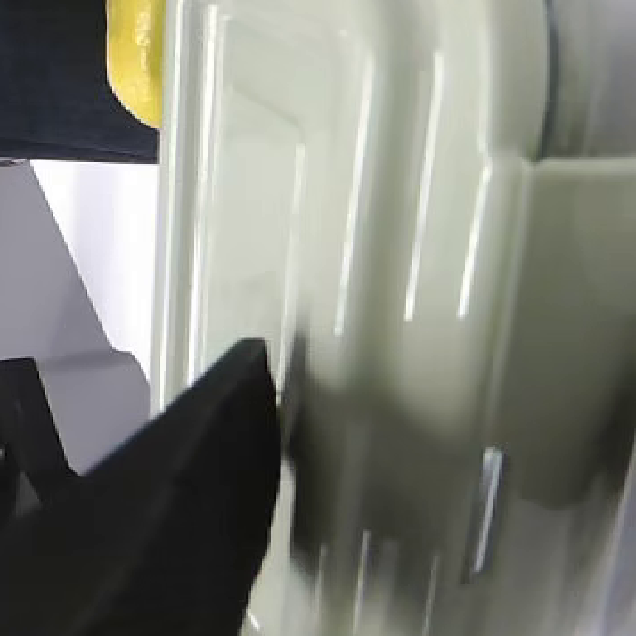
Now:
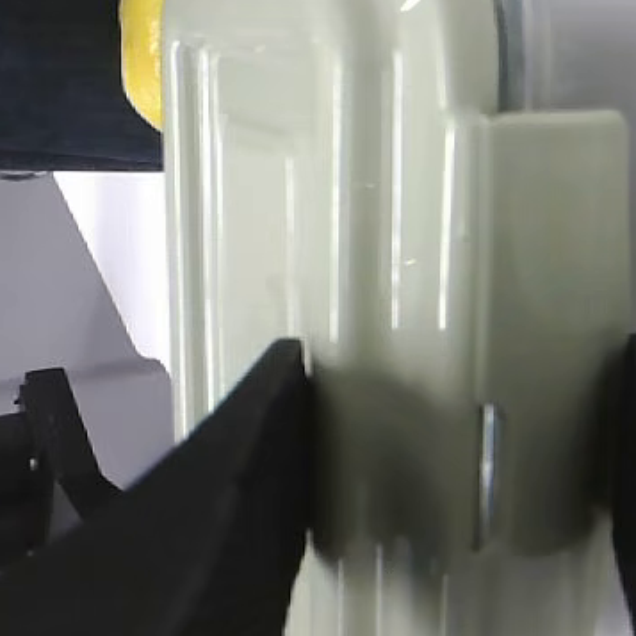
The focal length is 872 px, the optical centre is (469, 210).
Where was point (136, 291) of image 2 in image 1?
[111, 283]
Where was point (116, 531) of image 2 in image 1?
on the gripper
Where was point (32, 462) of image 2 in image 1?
out of view
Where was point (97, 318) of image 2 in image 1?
[69, 308]
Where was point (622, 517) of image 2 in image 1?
on the gripper
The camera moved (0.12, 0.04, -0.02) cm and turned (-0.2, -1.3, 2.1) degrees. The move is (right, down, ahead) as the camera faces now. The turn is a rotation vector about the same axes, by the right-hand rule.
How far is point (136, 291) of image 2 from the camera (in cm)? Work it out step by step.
Same point in image 1: (111, 283)
Lens distortion: small
Without the rotation = (111, 283) rotated by (0.2, 1.3, -2.1) degrees = (137, 292)
Parallax in x = 137 - 136 = 1 px, too small to triangulate
Depth ≈ 47.5 cm
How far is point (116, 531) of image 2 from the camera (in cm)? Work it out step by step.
Same point in image 1: it moves with the camera, so can't triangulate
Depth ≈ 7.5 cm
